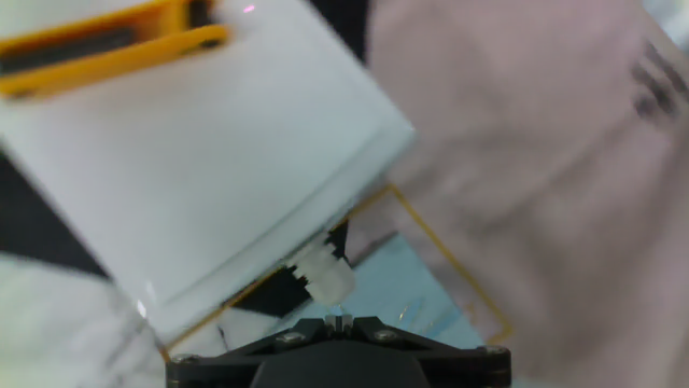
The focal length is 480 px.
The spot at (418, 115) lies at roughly 44.3 centimetres from the camera.
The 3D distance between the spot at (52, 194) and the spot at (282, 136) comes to 11.7 centimetres.
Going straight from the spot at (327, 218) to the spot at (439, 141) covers 22.6 centimetres.
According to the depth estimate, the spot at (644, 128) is 44.3 centimetres from the camera.
